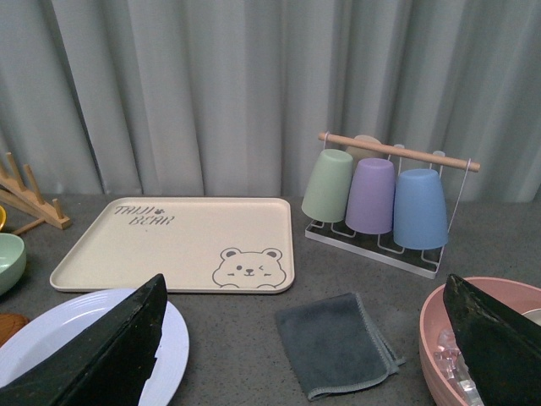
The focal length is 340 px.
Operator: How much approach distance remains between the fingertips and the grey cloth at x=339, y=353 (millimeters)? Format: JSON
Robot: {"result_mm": 188}
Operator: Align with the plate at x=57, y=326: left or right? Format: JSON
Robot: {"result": "left"}
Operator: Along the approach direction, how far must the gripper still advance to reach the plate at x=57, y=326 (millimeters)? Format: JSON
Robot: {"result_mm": 210}
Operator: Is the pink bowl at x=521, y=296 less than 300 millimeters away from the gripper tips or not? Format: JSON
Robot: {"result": false}
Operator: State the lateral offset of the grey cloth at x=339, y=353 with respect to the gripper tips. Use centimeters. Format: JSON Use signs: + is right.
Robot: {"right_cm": 7}
